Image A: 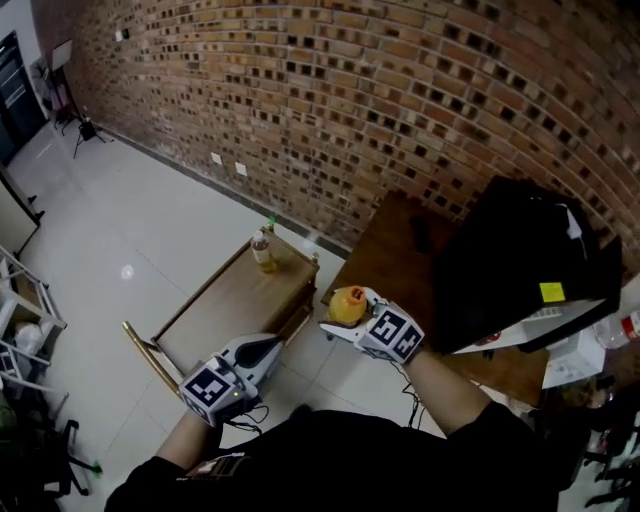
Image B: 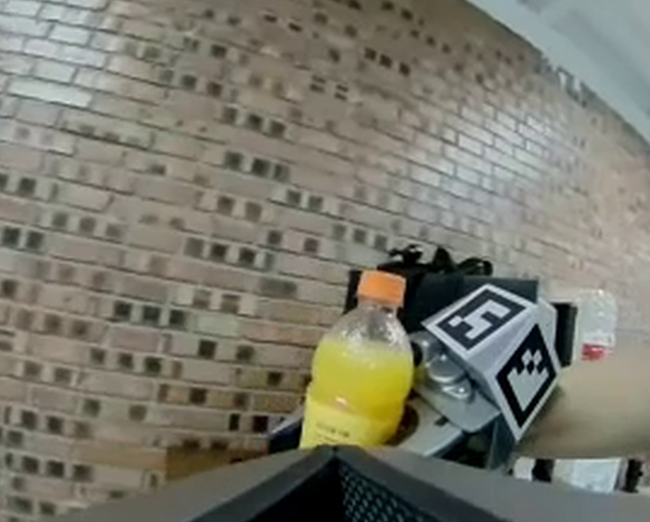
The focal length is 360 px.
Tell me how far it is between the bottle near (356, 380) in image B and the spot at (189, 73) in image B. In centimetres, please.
about 101.1 cm

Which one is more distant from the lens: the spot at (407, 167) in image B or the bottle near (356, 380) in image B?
the spot at (407, 167) in image B

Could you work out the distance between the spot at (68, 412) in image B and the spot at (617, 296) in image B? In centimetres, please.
about 242.7 cm

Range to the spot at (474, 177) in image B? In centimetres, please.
about 128.1 cm

